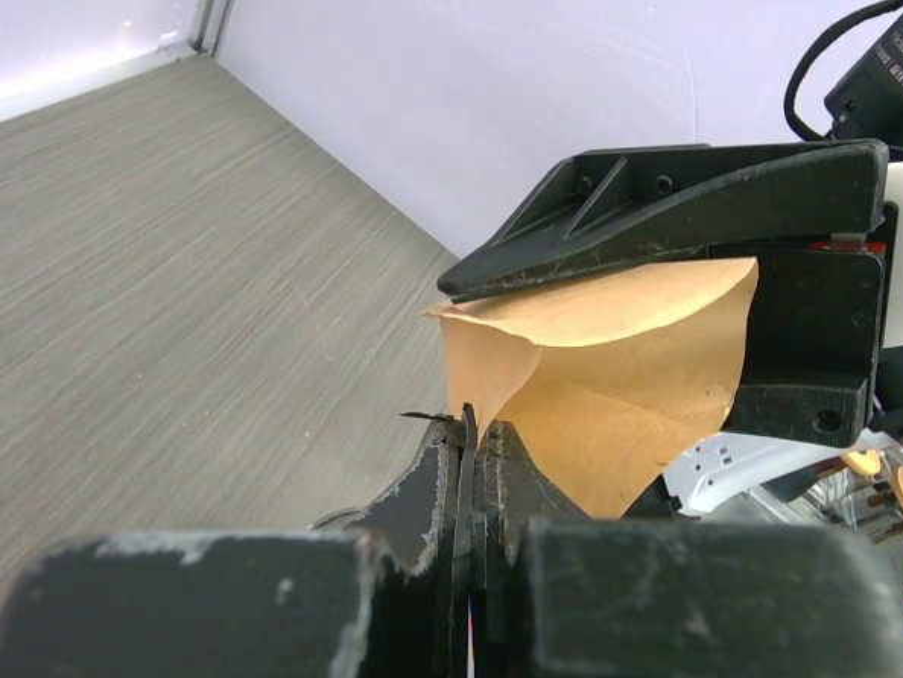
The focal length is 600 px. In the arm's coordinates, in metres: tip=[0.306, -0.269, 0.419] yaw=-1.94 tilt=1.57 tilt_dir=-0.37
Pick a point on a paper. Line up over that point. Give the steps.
Paper: pixel (613, 370)
Going straight down, the gripper lands at: (474, 427)
Error right in the image ≈ 0.026 m
Error up in the image ≈ 0.012 m
Image right, in the arm's axes = (cos(yaw), sin(yaw)) = (cos(-1.94), sin(-1.94)) = (-0.361, -0.933)
Image up, in the arm's axes = (-sin(yaw), cos(yaw)) = (0.933, -0.361)
Move = error right × image right + error up × image up = 0.026 × (-0.361, -0.933) + 0.012 × (0.933, -0.361) = (0.002, -0.029) m
New position = tip + move = (0.306, -0.269) + (0.002, -0.029) = (0.308, -0.298) m
Distance to move = √(0.002² + (-0.029)²) = 0.029 m
Already lined up (within 0.02 m)? 0.029 ≥ 0.02, so no
